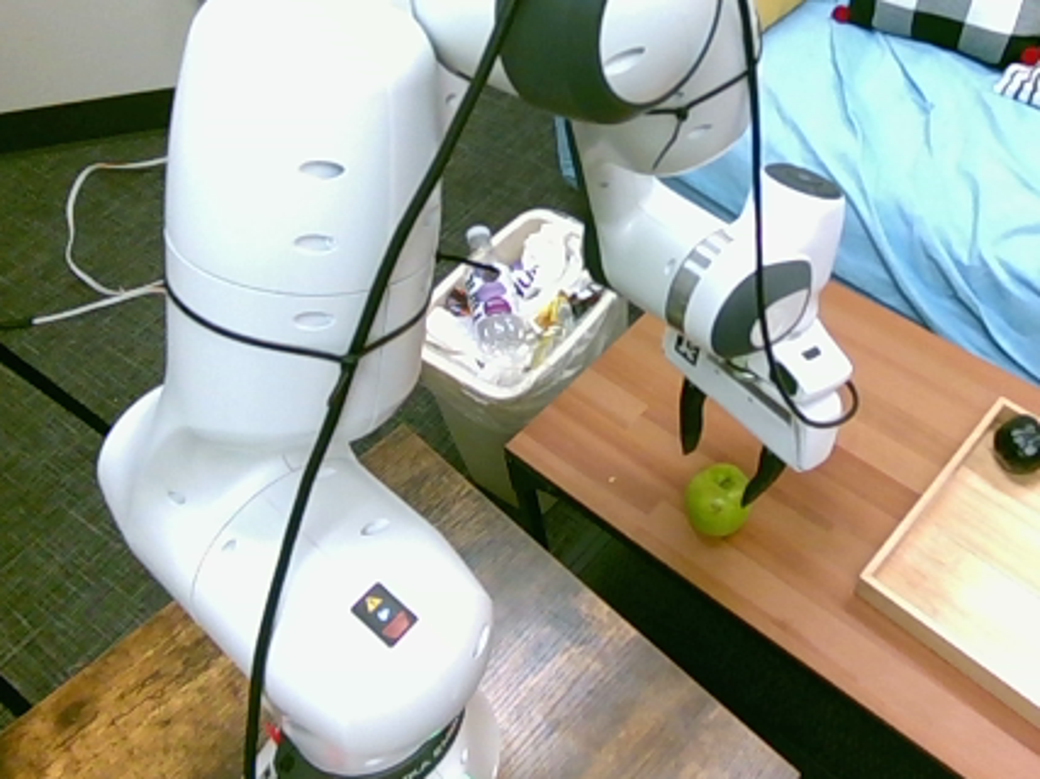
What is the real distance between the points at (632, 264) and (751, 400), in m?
0.205
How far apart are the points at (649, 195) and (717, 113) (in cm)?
23.3
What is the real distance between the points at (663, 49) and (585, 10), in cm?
3.8
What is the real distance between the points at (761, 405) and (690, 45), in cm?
54.2
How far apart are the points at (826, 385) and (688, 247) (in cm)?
18.8
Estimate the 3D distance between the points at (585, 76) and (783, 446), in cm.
56.7
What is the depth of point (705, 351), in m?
0.931
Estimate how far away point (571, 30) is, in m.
0.367
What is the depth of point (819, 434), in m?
0.849
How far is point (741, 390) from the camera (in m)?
0.902
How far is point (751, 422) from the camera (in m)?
0.903
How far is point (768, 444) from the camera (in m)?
0.903
